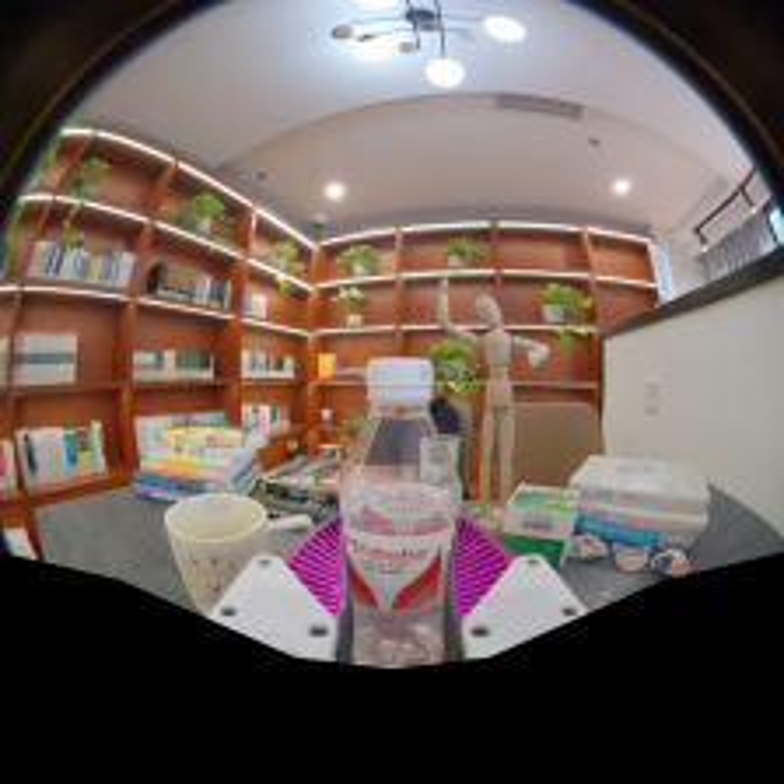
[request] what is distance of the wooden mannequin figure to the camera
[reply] 14.9 inches
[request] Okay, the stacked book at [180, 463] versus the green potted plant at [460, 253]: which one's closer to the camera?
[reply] the stacked book
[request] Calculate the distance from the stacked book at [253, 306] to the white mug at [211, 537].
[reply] 82.2 inches
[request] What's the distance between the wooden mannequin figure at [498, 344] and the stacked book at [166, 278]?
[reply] 67.9 inches
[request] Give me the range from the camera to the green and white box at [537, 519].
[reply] 11.4 inches
